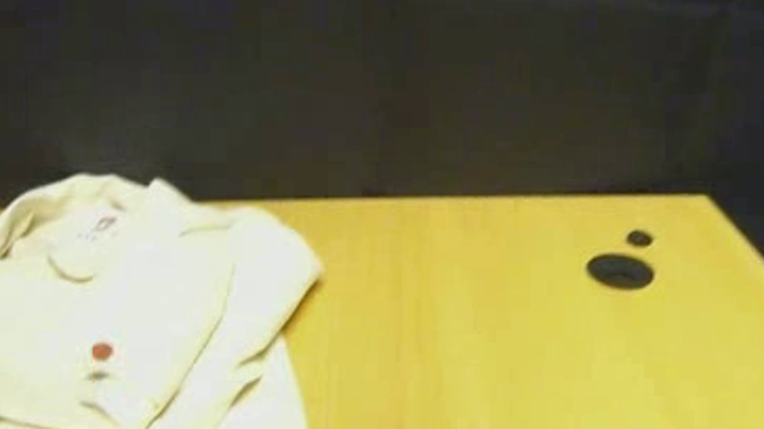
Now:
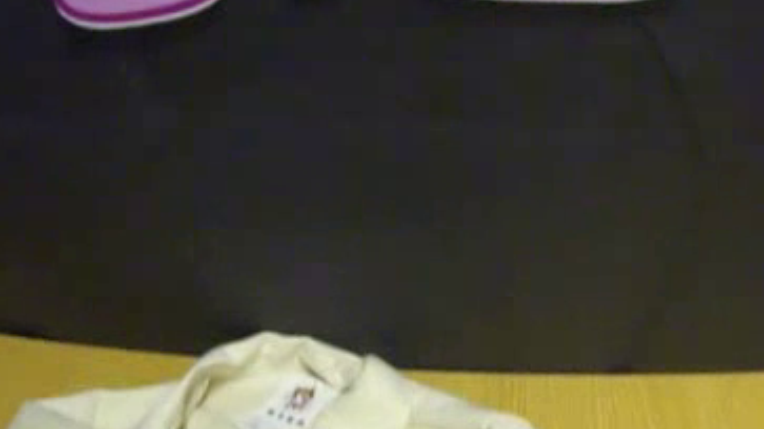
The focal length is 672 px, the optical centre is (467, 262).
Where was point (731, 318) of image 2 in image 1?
[450, 141]
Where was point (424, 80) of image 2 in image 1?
out of view
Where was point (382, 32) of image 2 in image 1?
out of view
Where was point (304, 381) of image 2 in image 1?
[108, 212]
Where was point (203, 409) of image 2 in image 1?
[27, 237]
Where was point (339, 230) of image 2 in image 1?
[129, 74]
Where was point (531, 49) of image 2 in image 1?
out of view
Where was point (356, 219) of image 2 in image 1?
[141, 64]
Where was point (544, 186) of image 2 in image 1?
[275, 26]
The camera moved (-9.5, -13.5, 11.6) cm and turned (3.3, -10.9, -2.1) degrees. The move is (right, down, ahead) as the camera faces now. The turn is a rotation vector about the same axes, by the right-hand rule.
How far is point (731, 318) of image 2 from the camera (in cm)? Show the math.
Match in image 1: (450, 141)
Lens distortion: too large to triangulate
Depth by eye ≈ 47.2 cm
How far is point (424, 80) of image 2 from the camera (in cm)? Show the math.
Match in image 1: out of view, so can't triangulate
Depth by eye ≈ 36.1 cm
